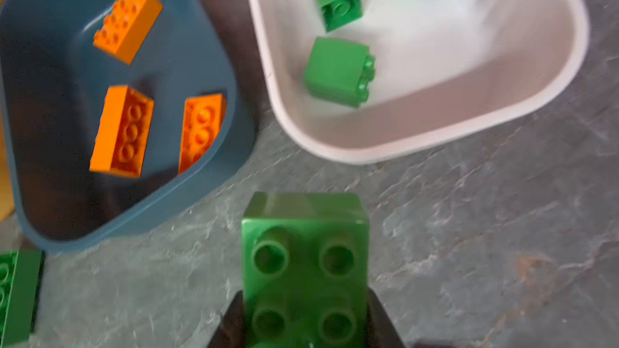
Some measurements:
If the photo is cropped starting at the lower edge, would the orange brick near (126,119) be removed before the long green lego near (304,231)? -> No
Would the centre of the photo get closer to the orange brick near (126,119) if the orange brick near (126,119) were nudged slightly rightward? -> Yes
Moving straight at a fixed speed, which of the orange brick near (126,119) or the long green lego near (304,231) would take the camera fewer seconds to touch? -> The long green lego
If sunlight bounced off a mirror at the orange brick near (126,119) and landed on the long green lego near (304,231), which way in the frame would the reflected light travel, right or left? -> Right
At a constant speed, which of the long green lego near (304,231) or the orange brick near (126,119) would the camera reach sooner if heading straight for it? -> The long green lego
